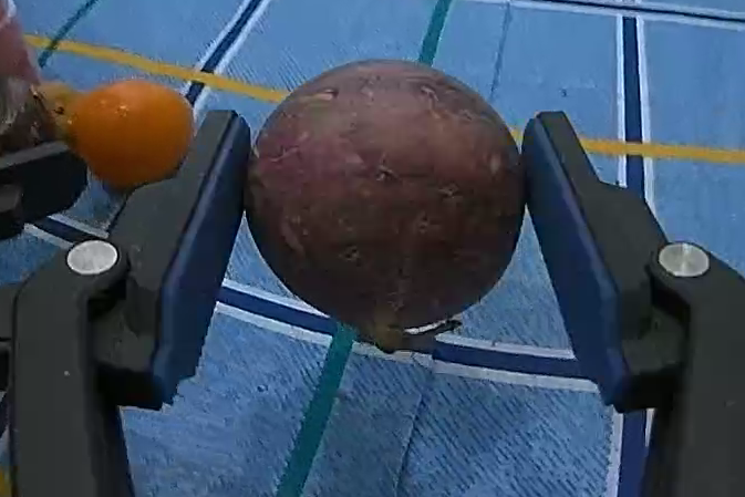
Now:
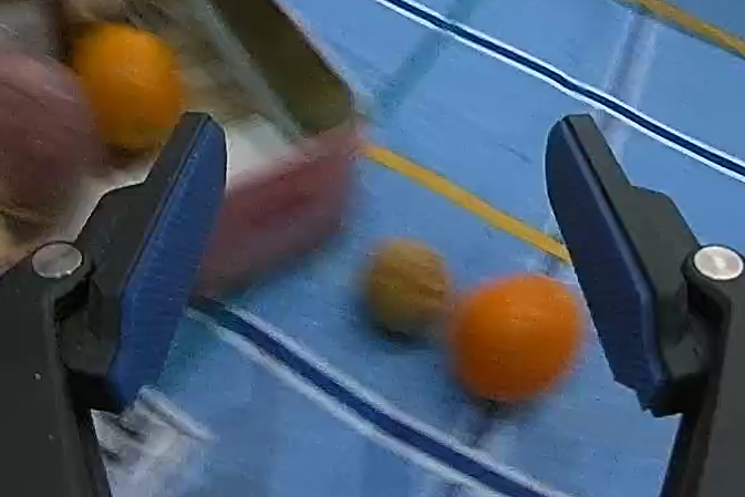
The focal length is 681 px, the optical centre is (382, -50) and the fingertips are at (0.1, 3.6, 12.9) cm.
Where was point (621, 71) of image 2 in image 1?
out of view
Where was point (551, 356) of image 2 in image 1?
[166, 141]
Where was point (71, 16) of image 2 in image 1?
out of view
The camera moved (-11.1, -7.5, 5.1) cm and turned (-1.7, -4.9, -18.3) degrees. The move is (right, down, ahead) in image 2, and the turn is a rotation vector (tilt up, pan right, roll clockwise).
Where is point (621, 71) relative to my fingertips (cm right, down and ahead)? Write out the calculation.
In image 1: out of view, so can't triangulate
Depth ≈ 27.8 cm
Right of the camera ≈ 10.3 cm
Down from the camera ≈ 5.2 cm
Offset = (right, down, depth) − fingertips = (10.3, 5.2, 27.8) − (0.1, 3.6, 12.9) = (10.2, 1.6, 14.9) cm
If I closed now, would that point be between the fingertips? no
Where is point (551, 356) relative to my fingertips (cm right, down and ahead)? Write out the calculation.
In image 1: (166, 141)
Lens distortion: too large to triangulate
Depth ≈ 14.1 cm
Right of the camera ≈ 4.1 cm
Down from the camera ≈ 9.9 cm
Offset = (right, down, depth) − fingertips = (4.1, 9.9, 14.1) − (0.1, 3.6, 12.9) = (4.0, 6.3, 1.2) cm
If I closed now, would that point be between the fingertips? no
